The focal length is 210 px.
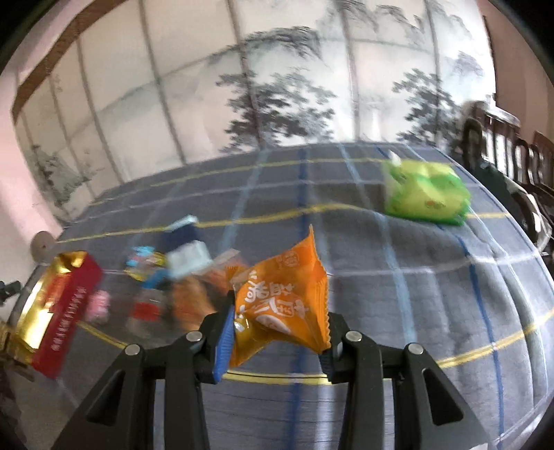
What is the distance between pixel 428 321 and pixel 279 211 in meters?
0.247

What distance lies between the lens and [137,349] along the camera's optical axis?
0.201 feet

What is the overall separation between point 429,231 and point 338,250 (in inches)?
4.84

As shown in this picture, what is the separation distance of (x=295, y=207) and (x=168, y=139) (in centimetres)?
107.3

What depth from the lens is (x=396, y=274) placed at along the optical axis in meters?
0.195

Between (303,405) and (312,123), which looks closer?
(303,405)

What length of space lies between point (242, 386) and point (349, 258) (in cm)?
17.1

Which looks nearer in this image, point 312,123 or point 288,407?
point 288,407

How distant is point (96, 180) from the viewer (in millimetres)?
1154

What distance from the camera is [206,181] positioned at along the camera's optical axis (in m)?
0.471

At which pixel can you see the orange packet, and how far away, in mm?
(282, 301), 95 mm

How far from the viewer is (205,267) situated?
0.771 feet

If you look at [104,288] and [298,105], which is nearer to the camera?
[104,288]

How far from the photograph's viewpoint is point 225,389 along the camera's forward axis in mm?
143

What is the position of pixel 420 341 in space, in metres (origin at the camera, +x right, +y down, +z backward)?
(0.131, 0.090, -0.139)

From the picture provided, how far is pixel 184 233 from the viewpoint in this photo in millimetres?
296

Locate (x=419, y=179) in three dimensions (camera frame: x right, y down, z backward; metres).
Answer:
(0.198, -0.082, -0.230)

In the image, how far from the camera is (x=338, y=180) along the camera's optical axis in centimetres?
36.5
